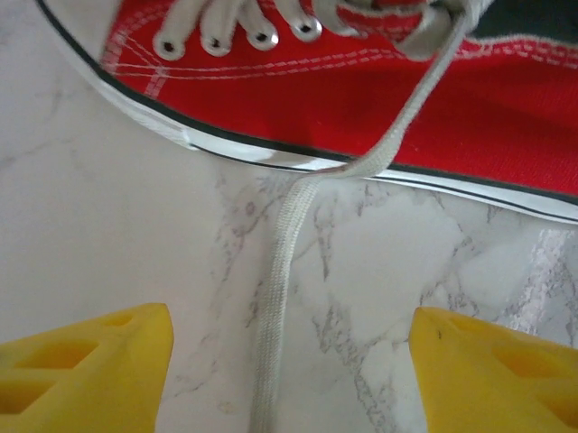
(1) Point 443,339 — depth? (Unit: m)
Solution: ~0.076 m.
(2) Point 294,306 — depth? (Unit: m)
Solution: ~0.138 m.
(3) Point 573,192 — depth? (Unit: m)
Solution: ~0.102 m.
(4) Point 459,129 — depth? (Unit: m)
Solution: ~0.103 m.
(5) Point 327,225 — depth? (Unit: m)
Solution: ~0.141 m.
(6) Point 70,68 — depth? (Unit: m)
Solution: ~0.165 m.
